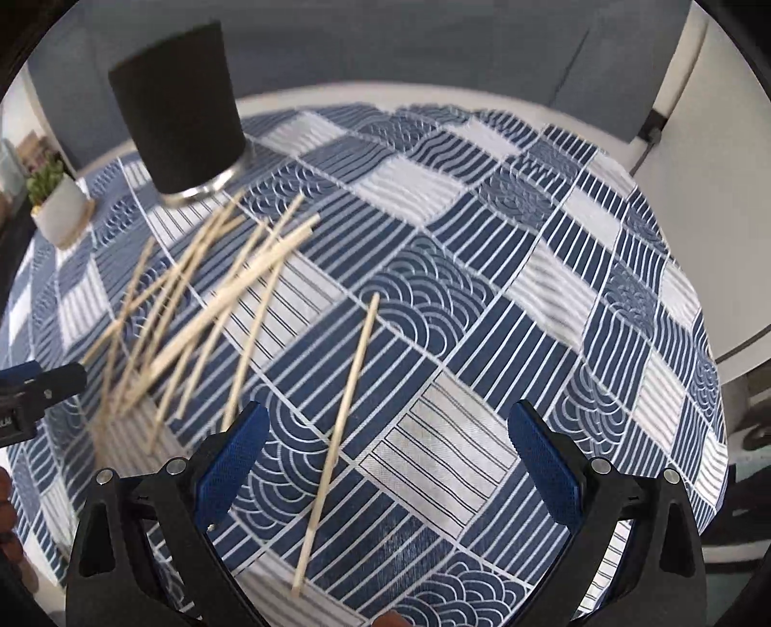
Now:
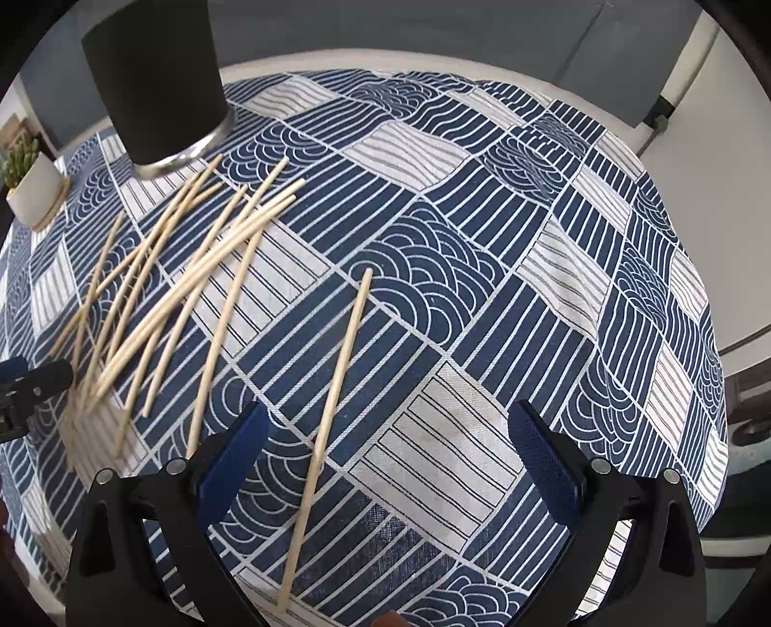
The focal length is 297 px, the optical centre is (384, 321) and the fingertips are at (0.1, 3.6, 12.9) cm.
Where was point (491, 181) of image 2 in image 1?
[484, 211]
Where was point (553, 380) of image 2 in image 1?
[540, 386]
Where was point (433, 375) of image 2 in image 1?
[431, 382]
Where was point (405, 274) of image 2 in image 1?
[407, 297]
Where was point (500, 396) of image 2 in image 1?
[491, 400]
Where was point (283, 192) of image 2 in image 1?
[300, 225]
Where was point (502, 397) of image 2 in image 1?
[492, 401]
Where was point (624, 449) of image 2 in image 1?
[612, 449]
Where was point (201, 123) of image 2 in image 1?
[222, 157]
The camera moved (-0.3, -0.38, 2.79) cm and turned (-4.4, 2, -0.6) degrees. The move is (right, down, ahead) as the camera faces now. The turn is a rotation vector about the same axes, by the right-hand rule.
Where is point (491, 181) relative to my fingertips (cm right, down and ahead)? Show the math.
Match in image 1: (484, 211)
Lens distortion: too large to triangulate
Depth ≈ 19.8 cm
Right of the camera ≈ 8.2 cm
Down from the camera ≈ -10.7 cm
From the fingertips = (right, down, depth) − fingertips = (8.2, -10.7, 19.8) − (0.1, 3.6, 12.9) = (8.1, -14.3, 6.9) cm
Between the fingers? no
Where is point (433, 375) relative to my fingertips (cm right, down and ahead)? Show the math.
Match in image 1: (431, 382)
Lens distortion: small
With the camera's turn undone = (431, 382) rotated by (4.4, -2, 0.6) degrees = (419, 359)
Parallax in y = 359 − 375 = -16 px
Pixels from centre = 359 − 321 = 38 px
Depth = (focal length × move down − pixels from centre × move ahead) / parallax = (297 × (-0.38) − 38 × 2.79) / (-16) = (-112.86 − 106.02) / (-16) = -218.88 / (-16) = 13.7 cm
Right of the camera = (x − centre x) × depth / focal length = (433 − 384) × 13.7 / 297 = 2.3 cm
Down from the camera = (y − centre y) × depth / focal length = (375 − 321) × 13.7 / 297 = 2.5 cm
From the fingertips = (right, down, depth) − fingertips = (2.3, 2.5, 13.7) − (0.1, 3.6, 12.9) = (2.2, -1.1, 0.8) cm
Between the fingers? maybe
